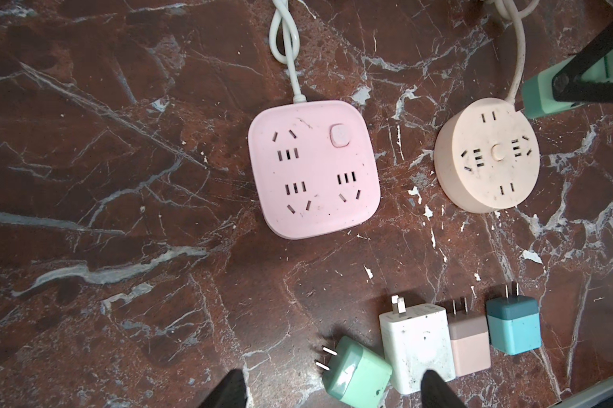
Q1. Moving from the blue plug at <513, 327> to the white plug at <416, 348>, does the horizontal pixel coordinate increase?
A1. no

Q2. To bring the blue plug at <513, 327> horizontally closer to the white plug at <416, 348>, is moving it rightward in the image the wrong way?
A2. yes

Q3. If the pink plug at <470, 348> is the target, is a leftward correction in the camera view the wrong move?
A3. yes

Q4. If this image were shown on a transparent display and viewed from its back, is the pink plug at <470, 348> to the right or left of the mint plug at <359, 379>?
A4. left

